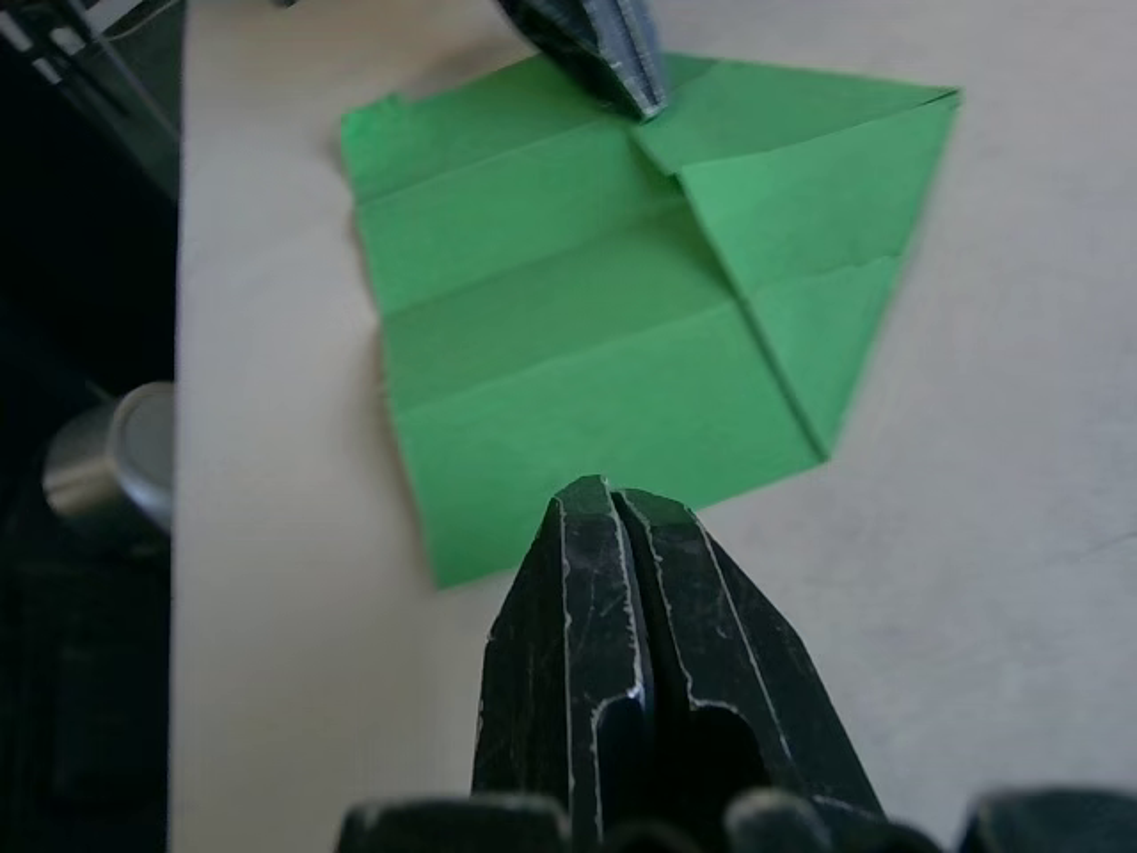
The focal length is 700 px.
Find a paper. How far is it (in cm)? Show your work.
Position in the image: (633, 302)
Edges: (386, 350), (920, 204)
Size in the image = √((920 - 386)² + (350 - 204)²) = 554 px
Actual size ≈ 12.1 cm
Distance = focal length · actual size / size in the image = 700 · 12.1 / 554 = 15.3 cm
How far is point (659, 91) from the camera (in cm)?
17.8
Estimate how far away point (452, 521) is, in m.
0.131
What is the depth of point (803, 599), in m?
0.112
